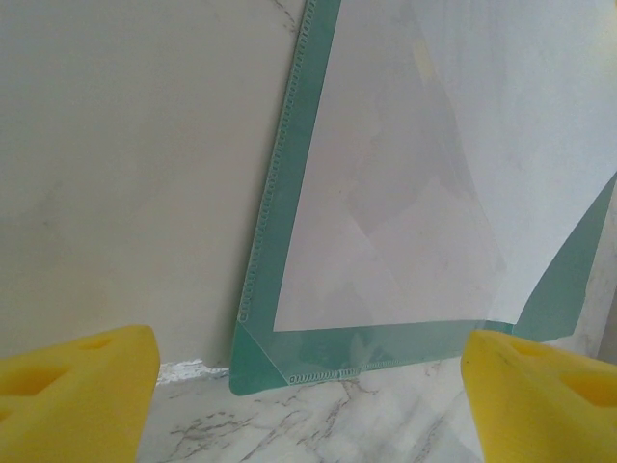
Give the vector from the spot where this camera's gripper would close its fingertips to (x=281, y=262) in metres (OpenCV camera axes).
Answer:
(-0.010, -0.018, 0.037)

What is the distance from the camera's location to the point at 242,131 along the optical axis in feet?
0.37

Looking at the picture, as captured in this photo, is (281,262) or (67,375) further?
(281,262)

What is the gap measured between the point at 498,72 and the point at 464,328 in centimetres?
15.6

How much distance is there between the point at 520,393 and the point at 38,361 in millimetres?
92

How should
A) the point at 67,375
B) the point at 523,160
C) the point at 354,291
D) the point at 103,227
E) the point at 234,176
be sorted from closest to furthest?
the point at 67,375 → the point at 103,227 → the point at 234,176 → the point at 354,291 → the point at 523,160

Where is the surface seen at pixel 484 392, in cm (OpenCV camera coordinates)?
(4.0, 3.6, 8.4)

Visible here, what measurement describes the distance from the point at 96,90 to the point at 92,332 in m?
0.06

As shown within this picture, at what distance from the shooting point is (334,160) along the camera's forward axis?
0.14m

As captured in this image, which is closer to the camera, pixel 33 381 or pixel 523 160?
pixel 33 381

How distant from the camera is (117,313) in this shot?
0.10 m

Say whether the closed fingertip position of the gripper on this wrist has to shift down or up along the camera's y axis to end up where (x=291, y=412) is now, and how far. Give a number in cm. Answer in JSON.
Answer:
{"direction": "down", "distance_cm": 4.5}

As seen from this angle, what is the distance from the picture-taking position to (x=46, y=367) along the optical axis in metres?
0.07

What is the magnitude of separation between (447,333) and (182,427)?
0.547ft

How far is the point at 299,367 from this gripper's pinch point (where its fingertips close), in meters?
0.06

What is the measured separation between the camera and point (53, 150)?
0.08m

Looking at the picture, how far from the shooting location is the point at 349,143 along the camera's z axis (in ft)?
0.47

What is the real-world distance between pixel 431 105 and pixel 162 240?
13.3cm

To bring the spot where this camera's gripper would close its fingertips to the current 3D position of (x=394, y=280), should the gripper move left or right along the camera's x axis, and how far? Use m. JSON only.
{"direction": "right", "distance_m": 0.041}

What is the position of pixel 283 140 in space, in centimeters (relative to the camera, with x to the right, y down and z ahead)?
(-0.8, -2.9, 12.4)

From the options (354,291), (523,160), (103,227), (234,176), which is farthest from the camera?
(523,160)

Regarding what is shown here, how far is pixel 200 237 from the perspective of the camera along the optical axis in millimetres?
112

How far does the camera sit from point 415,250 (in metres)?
0.19

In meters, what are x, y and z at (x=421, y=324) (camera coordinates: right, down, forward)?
(0.063, 0.052, 0.206)

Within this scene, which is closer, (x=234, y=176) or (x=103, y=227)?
(x=103, y=227)

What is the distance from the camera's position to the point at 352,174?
5.82 inches
